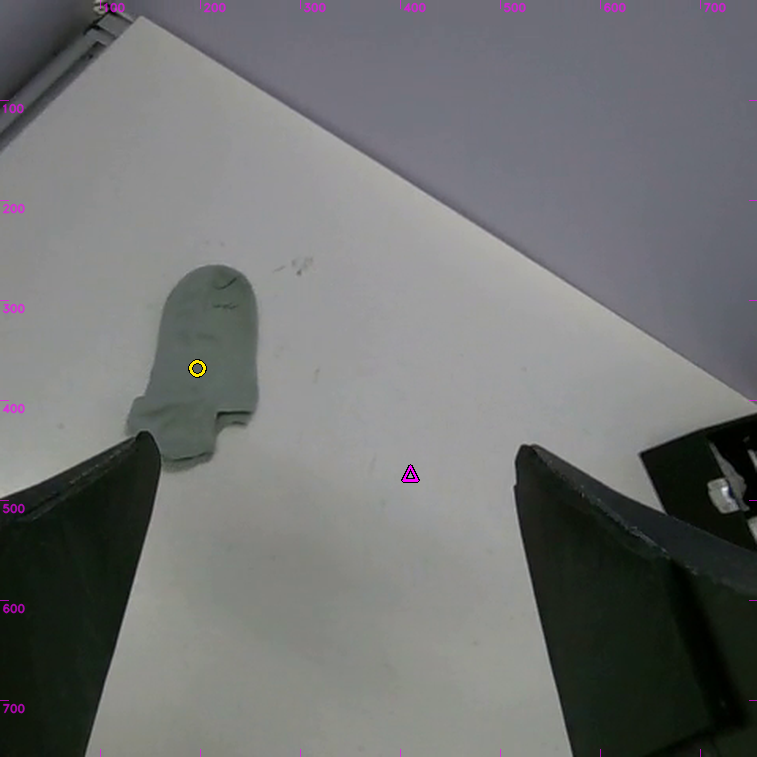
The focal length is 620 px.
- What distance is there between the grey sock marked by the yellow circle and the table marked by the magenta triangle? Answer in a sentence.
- The actual distance between the grey sock marked by the yellow circle and the table marked by the magenta triangle is close to 193 mm.
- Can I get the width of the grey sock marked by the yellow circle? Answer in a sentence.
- The grey sock marked by the yellow circle is roughly 79 mm across.
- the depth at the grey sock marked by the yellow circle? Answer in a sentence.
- The grey sock marked by the yellow circle appears at a camera distance of 462 mm.
